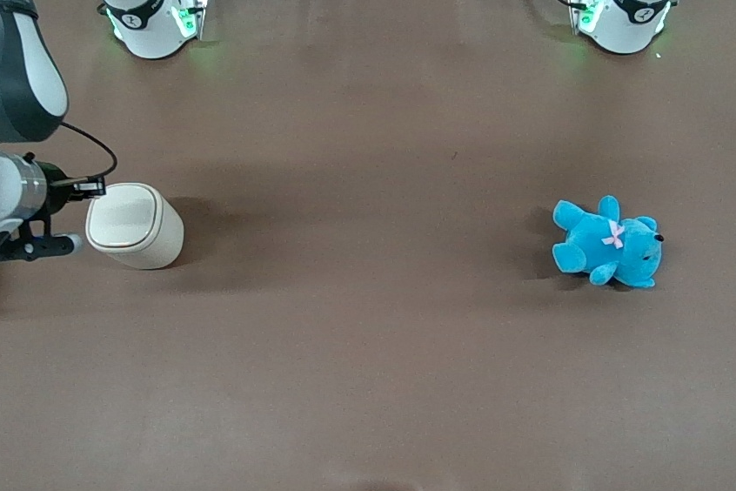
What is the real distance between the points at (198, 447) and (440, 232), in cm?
59.2
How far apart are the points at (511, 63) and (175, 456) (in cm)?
103.9
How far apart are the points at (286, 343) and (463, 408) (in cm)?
34.2
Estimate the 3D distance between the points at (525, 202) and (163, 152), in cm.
76.1
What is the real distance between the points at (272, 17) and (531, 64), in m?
0.601
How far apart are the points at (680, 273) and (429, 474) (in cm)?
60.4
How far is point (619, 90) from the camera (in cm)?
124.3
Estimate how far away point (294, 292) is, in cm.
109.8
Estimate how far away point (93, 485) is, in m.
0.982
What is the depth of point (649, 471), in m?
0.976
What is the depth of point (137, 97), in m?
1.262
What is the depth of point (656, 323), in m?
1.064
